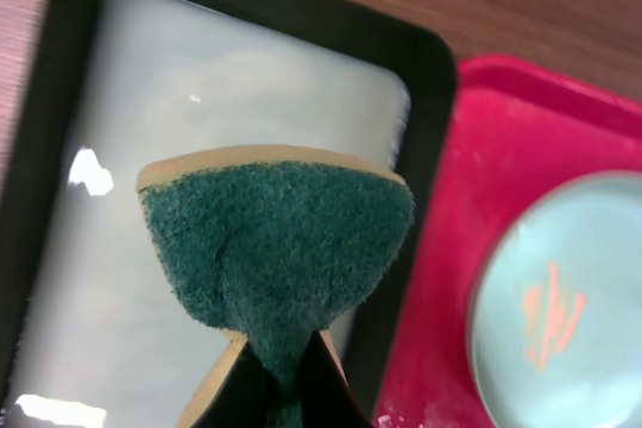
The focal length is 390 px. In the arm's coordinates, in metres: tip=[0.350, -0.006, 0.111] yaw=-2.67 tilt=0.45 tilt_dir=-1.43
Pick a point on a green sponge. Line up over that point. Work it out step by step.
Green sponge: pixel (276, 238)
Where the gripper would land: (283, 351)
Error right in the picture ≈ -0.002 m
Error up in the picture ≈ 0.028 m
Picture right, in the arm's axes = (cos(yaw), sin(yaw)) = (cos(-2.67), sin(-2.67)) = (-0.891, -0.454)
Picture up, in the arm's axes = (-sin(yaw), cos(yaw)) = (0.454, -0.891)
Move = error right × picture right + error up × picture up = -0.002 × (-0.891, -0.454) + 0.028 × (0.454, -0.891) = (0.014, -0.024) m
Goal = tip + move = (0.350, -0.006) + (0.014, -0.024) = (0.364, -0.030) m
Length of the move = √(0.014² + (-0.024)²) = 0.028 m
Lined up before the move (within 0.02 m)? 0.028 ≥ 0.02, so no
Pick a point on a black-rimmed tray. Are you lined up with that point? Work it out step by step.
Black-rimmed tray: pixel (109, 131)
Where the gripper would land: (283, 351)
Error right in the picture ≈ -0.074 m
Error up in the picture ≈ 0.073 m
Picture right, in the arm's axes = (cos(yaw), sin(yaw)) = (cos(-2.67), sin(-2.67)) = (-0.891, -0.454)
Picture up, in the arm's axes = (-sin(yaw), cos(yaw)) = (0.454, -0.891)
Move = error right × picture right + error up × picture up = -0.074 × (-0.891, -0.454) + 0.073 × (0.454, -0.891) = (0.099, -0.031) m
Goal = tip + move = (0.350, -0.006) + (0.099, -0.031) = (0.449, -0.037) m
Length of the move = √(0.099² + (-0.031)²) = 0.104 m
Lined up (within 0.02 m)? 0.104 ≥ 0.02, so no
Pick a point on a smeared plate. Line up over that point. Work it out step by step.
Smeared plate: pixel (572, 296)
Where the gripper would land: (283, 351)
Error right in the picture ≈ 0.208 m
Error up in the picture ≈ -0.023 m, after correcting for the viewing angle (in raw pixels, the point is above the landing spot)
Picture right, in the arm's axes = (cos(yaw), sin(yaw)) = (cos(-2.67), sin(-2.67)) = (-0.891, -0.454)
Picture up, in the arm's axes = (-sin(yaw), cos(yaw)) = (0.454, -0.891)
Move = error right × picture right + error up × picture up = 0.208 × (-0.891, -0.454) + (-0.023) × (0.454, -0.891) = (-0.196, -0.074) m
Goal = tip + move = (0.350, -0.006) + (-0.196, -0.074) = (0.154, -0.080) m
Length of the move = √((-0.196)² + (-0.074)²) = 0.210 m
Lined up before the move (within 0.02 m)? 0.210 ≥ 0.02, so no
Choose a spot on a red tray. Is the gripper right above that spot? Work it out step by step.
Red tray: pixel (465, 167)
Where the gripper would land: (283, 351)
Error right in the picture ≈ 0.129 m
Error up in the picture ≈ 0.059 m
Picture right, in the arm's axes = (cos(yaw), sin(yaw)) = (cos(-2.67), sin(-2.67)) = (-0.891, -0.454)
Picture up, in the arm's axes = (-sin(yaw), cos(yaw)) = (0.454, -0.891)
Move = error right × picture right + error up × picture up = 0.129 × (-0.891, -0.454) + 0.059 × (0.454, -0.891) = (-0.088, -0.111) m
Goal = tip + move = (0.350, -0.006) + (-0.088, -0.111) = (0.262, -0.117) m
Length of the move = √((-0.088)² + (-0.111)²) = 0.142 m
Lined up (within 0.02 m)? 0.142 ≥ 0.02, so no
